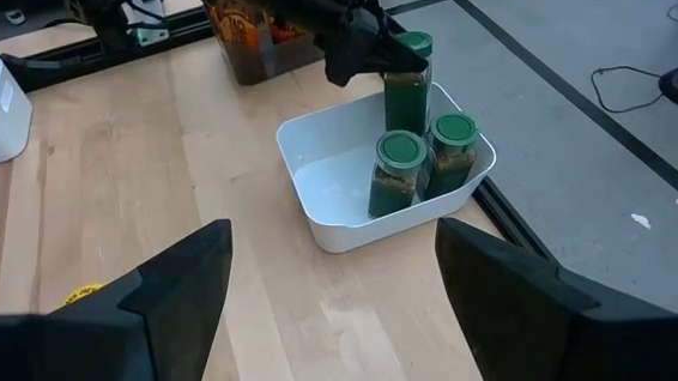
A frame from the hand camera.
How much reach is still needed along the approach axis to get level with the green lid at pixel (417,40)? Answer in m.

The approach depth from the fingertips to the green lid at pixel (417,40) is about 0.303 metres.

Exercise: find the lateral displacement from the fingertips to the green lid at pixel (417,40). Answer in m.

Relative to the jaws, the side-to-side position of the green lid at pixel (417,40) is 0.107 metres to the right.

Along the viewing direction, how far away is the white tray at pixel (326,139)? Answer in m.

The camera is separated from the white tray at pixel (326,139) by 0.462 metres.

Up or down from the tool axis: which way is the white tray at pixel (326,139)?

In the tool frame, pointing straight at the white tray at pixel (326,139) requires the gripper to move down.

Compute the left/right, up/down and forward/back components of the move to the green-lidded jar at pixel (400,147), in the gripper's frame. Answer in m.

In the end effector's own frame, reaching the green-lidded jar at pixel (400,147) takes a move of 0.083 metres to the right, 0.052 metres down and 0.240 metres forward.

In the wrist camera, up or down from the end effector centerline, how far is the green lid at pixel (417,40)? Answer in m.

The tool-frame vertical offset from the gripper line to the green lid at pixel (417,40) comes out to 0.039 metres up.

